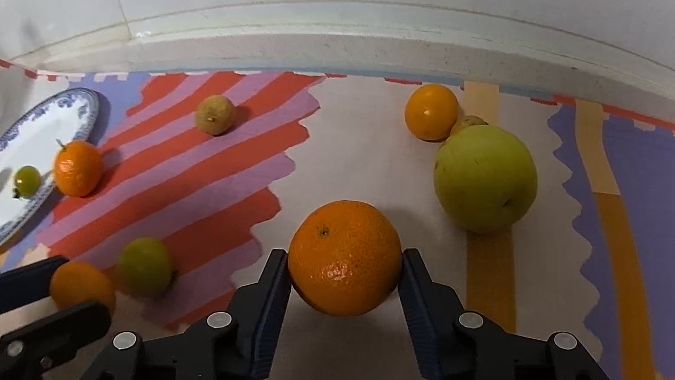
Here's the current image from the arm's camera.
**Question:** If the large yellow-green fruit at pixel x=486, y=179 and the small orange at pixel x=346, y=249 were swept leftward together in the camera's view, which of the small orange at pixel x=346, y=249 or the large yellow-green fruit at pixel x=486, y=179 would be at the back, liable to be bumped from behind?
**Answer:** the large yellow-green fruit

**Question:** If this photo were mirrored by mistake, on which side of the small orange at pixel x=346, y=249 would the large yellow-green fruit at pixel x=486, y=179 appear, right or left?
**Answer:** left

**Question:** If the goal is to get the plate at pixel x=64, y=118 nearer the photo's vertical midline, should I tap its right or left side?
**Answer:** left

